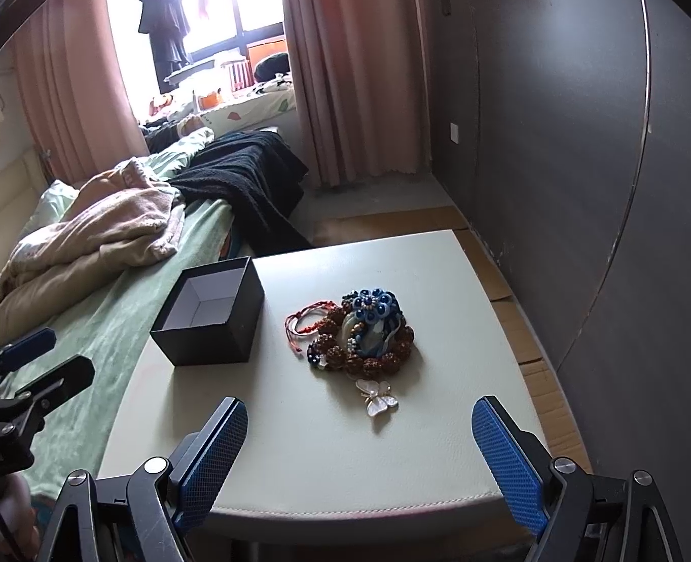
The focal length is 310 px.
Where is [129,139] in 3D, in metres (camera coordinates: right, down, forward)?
(-1.324, -0.910, 1.437)

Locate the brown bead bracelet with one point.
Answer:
(385, 355)

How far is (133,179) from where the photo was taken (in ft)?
2.195

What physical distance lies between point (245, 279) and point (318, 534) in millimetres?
267

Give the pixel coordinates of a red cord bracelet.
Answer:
[306,322]

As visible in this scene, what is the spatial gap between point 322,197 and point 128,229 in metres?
1.267

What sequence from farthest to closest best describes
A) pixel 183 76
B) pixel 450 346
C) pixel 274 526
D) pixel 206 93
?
1. pixel 206 93
2. pixel 183 76
3. pixel 450 346
4. pixel 274 526

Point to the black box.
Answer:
(213, 322)

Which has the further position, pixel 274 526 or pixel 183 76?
pixel 183 76

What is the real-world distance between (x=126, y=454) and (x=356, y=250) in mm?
390

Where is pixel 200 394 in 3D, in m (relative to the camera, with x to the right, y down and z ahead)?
(-0.152, 0.114, 0.284)

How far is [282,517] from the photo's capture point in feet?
0.580

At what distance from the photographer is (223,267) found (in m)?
0.373

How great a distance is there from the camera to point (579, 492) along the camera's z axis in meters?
0.046

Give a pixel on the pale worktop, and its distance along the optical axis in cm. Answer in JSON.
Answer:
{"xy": [304, 455], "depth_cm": 22.1}

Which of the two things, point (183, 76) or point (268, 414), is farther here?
point (183, 76)

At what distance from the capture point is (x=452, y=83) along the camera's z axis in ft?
3.611

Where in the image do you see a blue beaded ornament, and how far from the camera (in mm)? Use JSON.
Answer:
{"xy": [374, 305], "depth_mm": 293}

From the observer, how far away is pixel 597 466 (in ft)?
1.398

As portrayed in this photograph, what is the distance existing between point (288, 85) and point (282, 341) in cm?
163.3

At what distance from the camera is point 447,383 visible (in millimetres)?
252

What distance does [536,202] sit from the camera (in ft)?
2.301

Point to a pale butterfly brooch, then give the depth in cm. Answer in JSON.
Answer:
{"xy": [378, 398], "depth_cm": 25.0}
